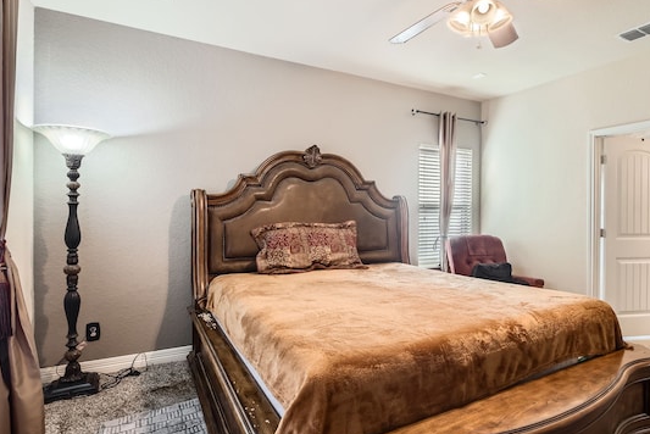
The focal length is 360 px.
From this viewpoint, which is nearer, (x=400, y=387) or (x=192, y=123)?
(x=400, y=387)

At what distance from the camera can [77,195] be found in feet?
8.52

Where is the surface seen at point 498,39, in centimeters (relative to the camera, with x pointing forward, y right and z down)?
(225, 113, -116)

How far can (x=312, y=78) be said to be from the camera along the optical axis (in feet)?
12.2

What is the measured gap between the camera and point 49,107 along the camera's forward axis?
9.07 feet

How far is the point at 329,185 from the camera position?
11.9 feet

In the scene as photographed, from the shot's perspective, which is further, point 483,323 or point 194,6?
point 194,6

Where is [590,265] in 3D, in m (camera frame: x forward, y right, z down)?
(3.58, 2.78, 0.50)

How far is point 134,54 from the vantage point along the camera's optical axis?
301cm

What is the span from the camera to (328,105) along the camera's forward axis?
380 cm

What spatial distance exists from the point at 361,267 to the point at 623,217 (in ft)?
9.23

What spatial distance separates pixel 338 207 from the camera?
363 centimetres

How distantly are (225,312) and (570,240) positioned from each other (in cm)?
364

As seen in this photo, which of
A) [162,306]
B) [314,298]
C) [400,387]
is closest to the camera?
[400,387]

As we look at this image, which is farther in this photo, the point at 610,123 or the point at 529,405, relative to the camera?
the point at 610,123

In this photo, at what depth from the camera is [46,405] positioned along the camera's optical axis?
2.46m

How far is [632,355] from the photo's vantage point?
1840 mm

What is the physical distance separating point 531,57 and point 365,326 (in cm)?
325

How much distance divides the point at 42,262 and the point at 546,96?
16.7ft

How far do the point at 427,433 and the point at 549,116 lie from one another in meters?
3.99

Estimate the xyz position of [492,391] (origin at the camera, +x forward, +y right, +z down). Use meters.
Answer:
(1.48, 0.71, 0.74)

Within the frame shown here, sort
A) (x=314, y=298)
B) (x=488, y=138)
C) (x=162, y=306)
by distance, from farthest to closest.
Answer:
(x=488, y=138) > (x=162, y=306) > (x=314, y=298)

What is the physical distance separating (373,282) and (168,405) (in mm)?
1598
